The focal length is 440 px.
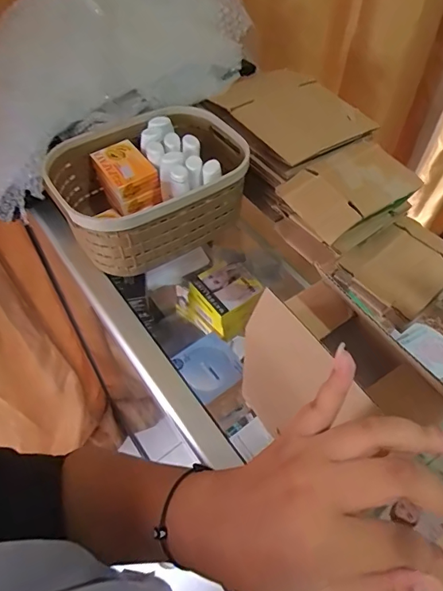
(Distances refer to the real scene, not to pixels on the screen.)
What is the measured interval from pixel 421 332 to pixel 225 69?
0.448m

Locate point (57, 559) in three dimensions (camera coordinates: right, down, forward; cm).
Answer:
(-10.1, 16.2, 30.1)

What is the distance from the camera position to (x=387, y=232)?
48.0 cm

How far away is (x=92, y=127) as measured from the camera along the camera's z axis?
492mm

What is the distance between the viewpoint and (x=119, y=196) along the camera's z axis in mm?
500

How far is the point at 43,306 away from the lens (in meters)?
0.968

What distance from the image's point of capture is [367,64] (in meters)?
0.751

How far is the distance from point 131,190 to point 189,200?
0.273ft

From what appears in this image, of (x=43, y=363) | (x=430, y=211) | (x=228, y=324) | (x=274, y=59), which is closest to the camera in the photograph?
(x=228, y=324)

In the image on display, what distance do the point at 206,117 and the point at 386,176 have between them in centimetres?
23.0

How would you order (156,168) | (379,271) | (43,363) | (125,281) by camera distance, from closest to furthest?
(379,271)
(156,168)
(125,281)
(43,363)

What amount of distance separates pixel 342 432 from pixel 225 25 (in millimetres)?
603

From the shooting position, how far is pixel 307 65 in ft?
2.879

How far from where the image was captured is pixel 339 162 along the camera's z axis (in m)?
0.480

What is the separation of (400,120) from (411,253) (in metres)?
0.541

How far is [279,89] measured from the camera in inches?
22.53

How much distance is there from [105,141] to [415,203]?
3.688 ft

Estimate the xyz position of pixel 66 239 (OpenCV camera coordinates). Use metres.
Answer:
(-0.212, -0.081, 0.621)

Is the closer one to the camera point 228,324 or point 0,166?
point 0,166

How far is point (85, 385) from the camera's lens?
1.214m

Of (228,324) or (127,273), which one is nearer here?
(127,273)

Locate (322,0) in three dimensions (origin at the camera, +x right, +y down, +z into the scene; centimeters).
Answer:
(19.2, -56.4, 77.0)

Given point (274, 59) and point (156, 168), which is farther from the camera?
point (274, 59)
